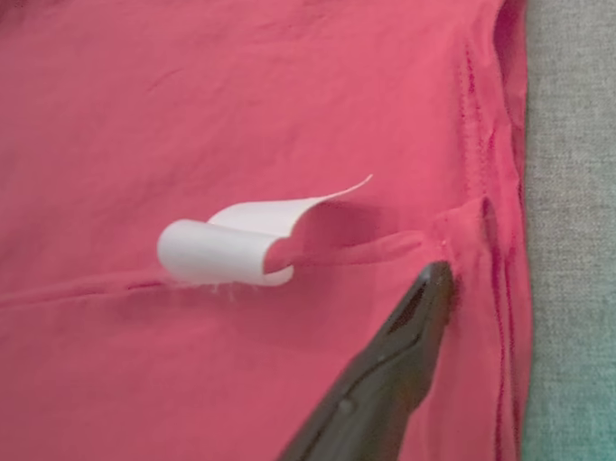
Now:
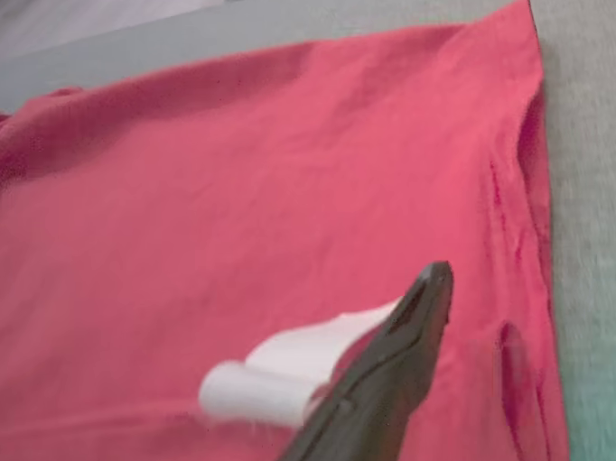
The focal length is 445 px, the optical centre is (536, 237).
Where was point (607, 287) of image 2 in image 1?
[579, 179]
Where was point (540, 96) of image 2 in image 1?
out of view
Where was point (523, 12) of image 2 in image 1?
out of view
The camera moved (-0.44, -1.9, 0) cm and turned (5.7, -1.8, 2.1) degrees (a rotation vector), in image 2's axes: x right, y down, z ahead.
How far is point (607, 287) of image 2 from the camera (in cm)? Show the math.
In image 1: (579, 179)
Lens distortion: small
Corrected for the turn = (579, 179) rotated by (-5.7, 1.8, -2.1) degrees = (591, 222)
Shift in y = 222 - 287 = -65 px
Pixels from centre = 222 - 237 = -15 px
Depth = (focal length * move down - pixels from centre * move ahead) / shift = (445 * (-1.9) - (-15) * 0) / (-65) = (-845.5 - 0) / (-65) = -845.5 / (-65) = 13.0 cm
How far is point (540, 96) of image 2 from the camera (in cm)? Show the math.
In image 1: out of view, so can't triangulate
Depth by eye: about 16.9 cm
